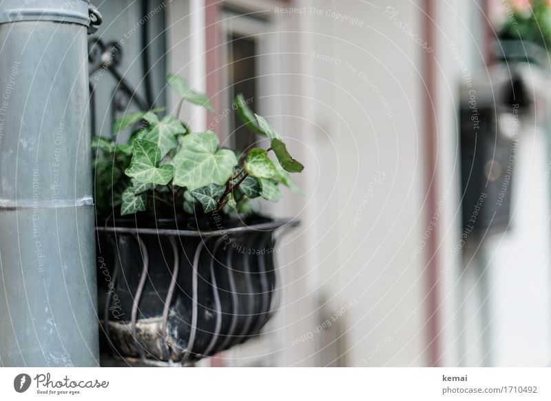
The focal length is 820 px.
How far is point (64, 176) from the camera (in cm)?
87.3
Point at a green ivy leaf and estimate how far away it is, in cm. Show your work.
Position in the image: (202, 162)
Edge pixels: (175, 167), (235, 156)
Apparent size = √((235 - 175)² + (167 - 156)²) = 61 px
Actual size ≈ 6.6 cm
Distance = focal length × actual size / apparent size = 820 × 6.6 / 61 = 88.7 cm
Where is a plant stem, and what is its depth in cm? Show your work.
Position in the image: (230, 190)
Edge pixels: (215, 211), (244, 167)
Apparent size = √((244 - 215)² + (211 - 167)²) = 53 px
Actual size ≈ 5.8 cm
Distance = focal length × actual size / apparent size = 820 × 5.8 / 53 = 89.7 cm
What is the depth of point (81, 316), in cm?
88.9
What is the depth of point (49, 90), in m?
0.866
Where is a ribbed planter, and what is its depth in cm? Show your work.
Position in the image: (184, 286)
Edge pixels: (100, 305), (273, 265)
Apparent size = √((273 - 100)² + (305 - 265)²) = 178 px
Actual size ≈ 20.6 cm
Distance = focal length × actual size / apparent size = 820 × 20.6 / 178 = 94.9 cm
